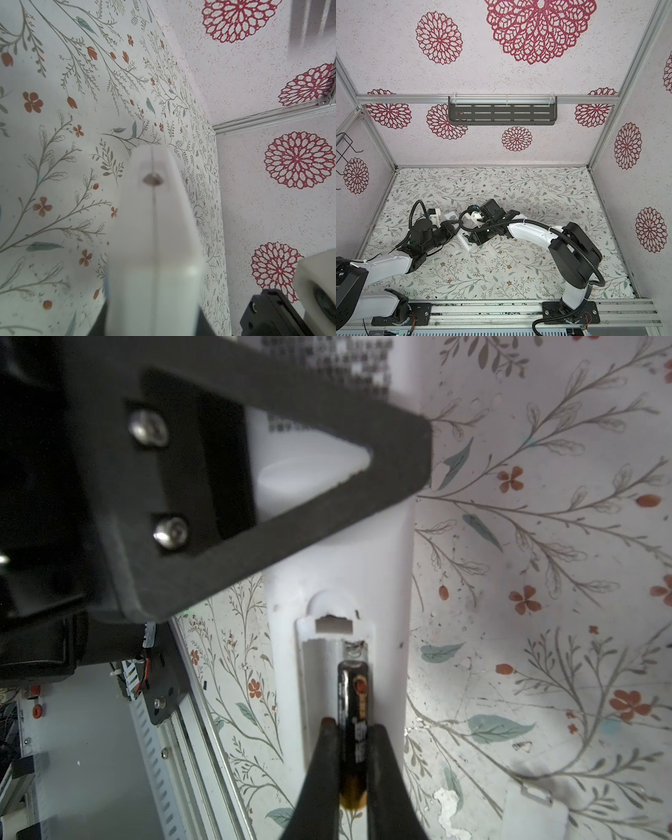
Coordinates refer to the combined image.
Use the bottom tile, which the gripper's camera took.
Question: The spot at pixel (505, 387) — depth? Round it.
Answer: 15 cm

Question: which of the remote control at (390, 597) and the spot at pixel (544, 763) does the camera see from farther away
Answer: the spot at pixel (544, 763)

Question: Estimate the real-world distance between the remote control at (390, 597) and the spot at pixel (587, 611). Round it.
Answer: 11 cm

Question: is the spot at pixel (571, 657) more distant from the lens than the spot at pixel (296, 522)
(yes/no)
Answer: yes

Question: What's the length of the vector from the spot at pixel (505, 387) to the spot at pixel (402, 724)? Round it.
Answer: 18 cm

